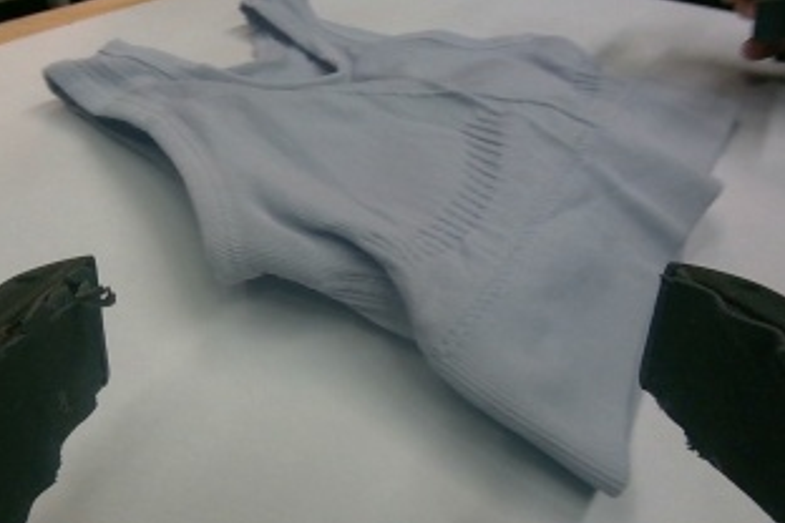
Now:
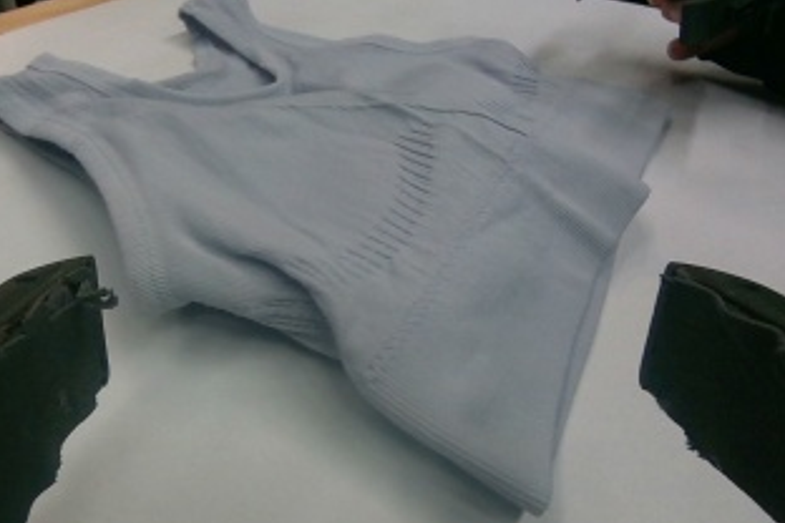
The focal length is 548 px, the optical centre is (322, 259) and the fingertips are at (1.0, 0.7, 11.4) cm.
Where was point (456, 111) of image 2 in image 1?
[524, 101]
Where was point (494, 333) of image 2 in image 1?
[565, 316]
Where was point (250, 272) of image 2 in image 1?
[324, 246]
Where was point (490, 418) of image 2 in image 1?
[563, 399]
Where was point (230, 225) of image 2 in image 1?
[304, 200]
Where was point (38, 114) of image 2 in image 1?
[111, 95]
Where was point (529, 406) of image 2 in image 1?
[601, 389]
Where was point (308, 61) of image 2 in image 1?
[367, 54]
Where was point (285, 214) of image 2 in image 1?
[355, 195]
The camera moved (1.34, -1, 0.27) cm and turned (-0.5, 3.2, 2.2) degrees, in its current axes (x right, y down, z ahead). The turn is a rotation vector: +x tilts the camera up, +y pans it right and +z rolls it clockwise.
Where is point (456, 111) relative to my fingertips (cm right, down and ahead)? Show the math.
Same point in image 1: (524, 101)
Lens distortion: small
Corrected for the turn = (524, 101) rotated by (0.5, -3.2, -2.2) degrees = (484, 92)
Shift in x = 484 − 456 = 28 px
Pixels from centre = 484 − 322 = 162 px
Depth = (focal length × move right − pixels from centre × move ahead) ÷ shift = (548 × 1.34 − 162 × 0.27) ÷ 28 = (734.32 − 43.74) ÷ 28 = 690.58 ÷ 28 = 24.7 cm
Right of the camera = (x − centre x) × depth ÷ focal length = (456 − 322) × 24.7 ÷ 548 = 6.0 cm
Down from the camera = (y − centre y) × depth ÷ focal length = (111 − 259) × 24.7 ÷ 548 = -6.7 cm
Offset = (right, down, depth) − fingertips = (6.0, -6.7, 24.7) − (1.0, 0.7, 11.4) = (5.0, -7.4, 13.3) cm
Would the fingertips close on that exact spot? no
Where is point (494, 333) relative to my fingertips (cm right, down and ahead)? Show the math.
Same point in image 1: (565, 316)
Lens distortion: small
Corrected for the turn = (565, 316) rotated by (0.5, -3.2, -2.2) degrees = (531, 301)
Shift in x = 531 − 494 = 37 px
Pixels from centre = 531 − 322 = 209 px
Depth = (focal length × move right − pixels from centre × move ahead) ÷ shift = (548 × 1.34 − 209 × 0.27) ÷ 37 = (734.32 − 56.43) ÷ 37 = 677.89 ÷ 37 = 18.3 cm
Right of the camera = (x − centre x) × depth ÷ focal length = (494 − 322) × 18.3 ÷ 548 = 5.7 cm
Down from the camera = (y − centre y) × depth ÷ focal length = (333 − 259) × 18.3 ÷ 548 = 2.5 cm
Offset = (right, down, depth) − fingertips = (5.7, 2.5, 18.3) − (1.0, 0.7, 11.4) = (4.7, 1.8, 6.9) cm
Would the fingertips close on that exact spot? no
